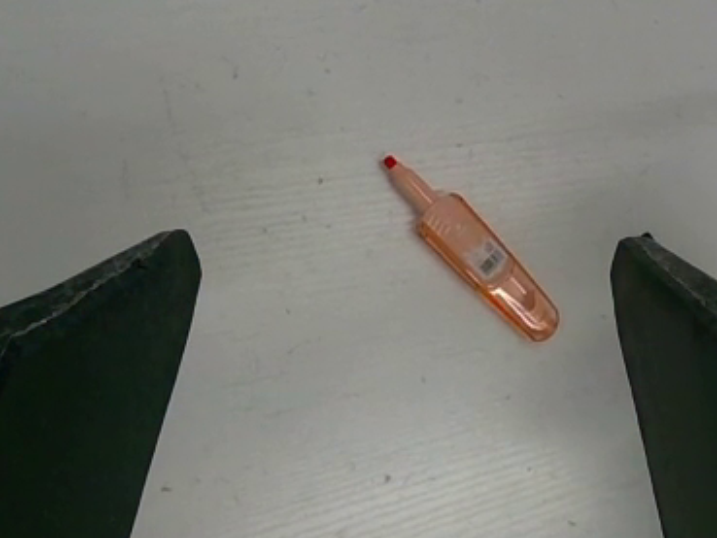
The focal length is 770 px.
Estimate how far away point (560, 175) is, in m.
0.393
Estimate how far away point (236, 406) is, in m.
0.328
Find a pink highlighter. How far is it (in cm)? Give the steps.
Pixel: (457, 235)
Endpoints: (384, 159), (554, 330)
Span in pixels = √((554 − 384)² + (330 − 159)²) = 241 px
Real span ≈ 11.6 cm
Distance from the camera = focal length × real span ÷ span in pixels = 770 × 11.6 ÷ 241 = 37.1 cm
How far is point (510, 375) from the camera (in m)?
0.367
